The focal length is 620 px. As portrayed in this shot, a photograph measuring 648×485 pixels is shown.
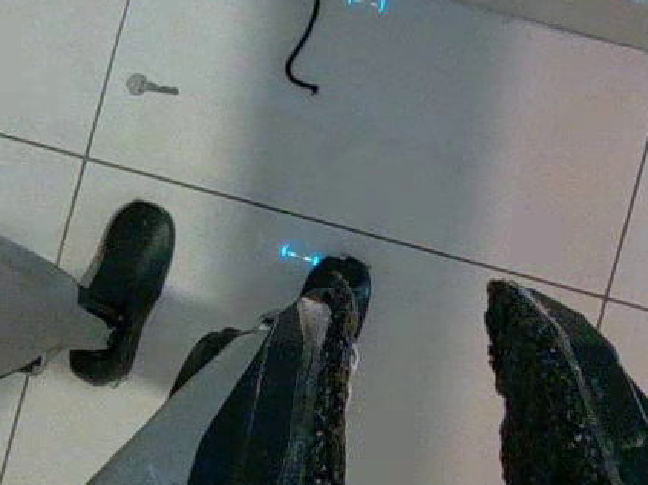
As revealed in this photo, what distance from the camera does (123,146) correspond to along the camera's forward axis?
676 mm

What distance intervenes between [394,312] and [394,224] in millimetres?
94

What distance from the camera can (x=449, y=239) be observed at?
2.116ft

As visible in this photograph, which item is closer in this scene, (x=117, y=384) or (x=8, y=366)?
(x=8, y=366)

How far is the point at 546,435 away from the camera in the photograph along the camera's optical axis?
81 millimetres

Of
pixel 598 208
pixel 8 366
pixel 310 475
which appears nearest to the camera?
pixel 310 475

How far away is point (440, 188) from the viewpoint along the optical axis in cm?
64.7

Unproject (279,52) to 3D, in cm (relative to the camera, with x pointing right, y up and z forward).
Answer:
(-4.6, 20.3, 66.3)

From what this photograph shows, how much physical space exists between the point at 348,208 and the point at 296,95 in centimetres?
13.4

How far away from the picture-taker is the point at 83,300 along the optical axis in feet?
1.909

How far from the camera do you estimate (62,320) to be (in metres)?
0.529

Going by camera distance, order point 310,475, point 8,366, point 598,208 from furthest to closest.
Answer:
point 598,208, point 8,366, point 310,475

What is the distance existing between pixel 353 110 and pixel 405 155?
0.240 feet

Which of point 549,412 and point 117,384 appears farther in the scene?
point 117,384

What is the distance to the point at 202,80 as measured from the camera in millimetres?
670

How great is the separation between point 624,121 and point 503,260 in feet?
0.643

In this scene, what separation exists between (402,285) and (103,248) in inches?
12.61

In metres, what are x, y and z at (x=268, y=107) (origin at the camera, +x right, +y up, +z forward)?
(-0.058, 0.144, 0.664)

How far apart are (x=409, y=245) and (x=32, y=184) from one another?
1.344 ft

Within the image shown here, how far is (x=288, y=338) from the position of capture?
90 mm

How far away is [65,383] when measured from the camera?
0.686m

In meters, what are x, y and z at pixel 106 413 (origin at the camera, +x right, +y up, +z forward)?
(-0.231, -0.183, 0.681)

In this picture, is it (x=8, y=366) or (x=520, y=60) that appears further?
(x=520, y=60)
